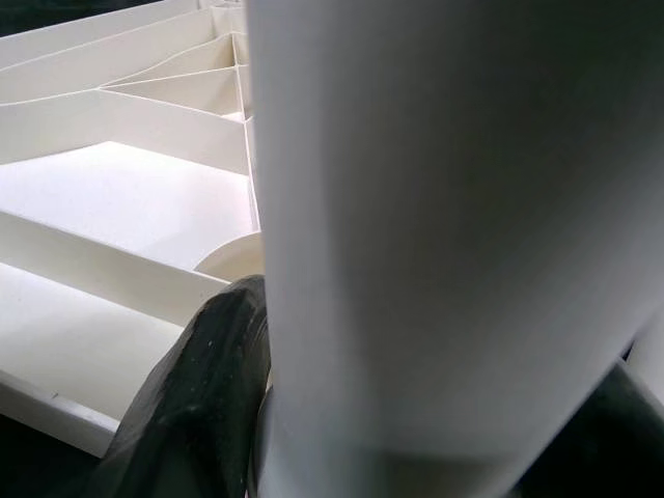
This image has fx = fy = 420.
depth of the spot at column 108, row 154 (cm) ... 22
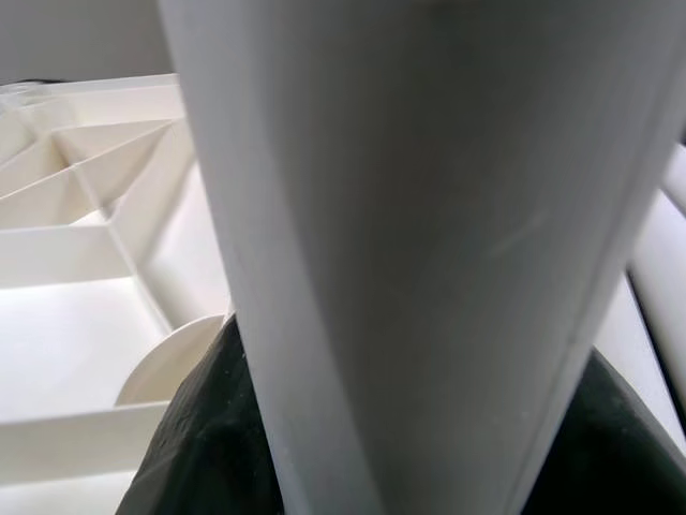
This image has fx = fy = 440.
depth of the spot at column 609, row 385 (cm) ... 6
